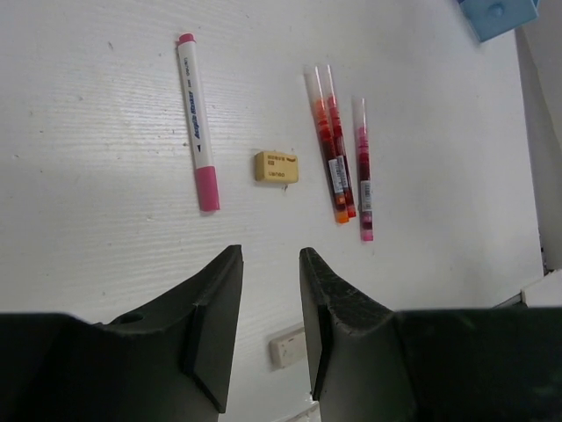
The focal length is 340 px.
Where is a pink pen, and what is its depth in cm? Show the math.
Position in the image: (360, 116)
Opposite edges: (358, 98), (368, 241)
Size in pixels = √((368 - 358)² + (241 - 98)²) = 143 px
Real size ≈ 14.3 cm
Depth = focal length × real size / size in pixels = 340 × 14.3 / 143 = 34.0 cm
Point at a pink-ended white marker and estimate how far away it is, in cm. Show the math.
Position in the image: (205, 173)
Opposite edges: (185, 33), (210, 211)
Size in pixels = √((210 - 185)² + (211 - 33)²) = 180 px
Real size ≈ 12.2 cm
Depth = focal length × real size / size in pixels = 340 × 12.2 / 180 = 23.0 cm
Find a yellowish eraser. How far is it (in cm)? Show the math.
Position in the image: (277, 167)
Opposite edges: (255, 167), (297, 167)
Size in pixels = 297 - 255 = 42 px
Real size ≈ 3.4 cm
Depth = focal length × real size / size in pixels = 340 × 3.4 / 42 = 27.5 cm
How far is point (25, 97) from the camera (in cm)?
18.3
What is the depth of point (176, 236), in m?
0.225
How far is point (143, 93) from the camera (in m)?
0.220
